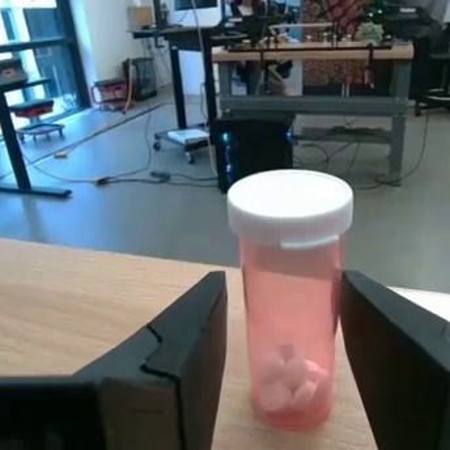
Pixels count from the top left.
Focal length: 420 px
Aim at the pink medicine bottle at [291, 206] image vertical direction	up
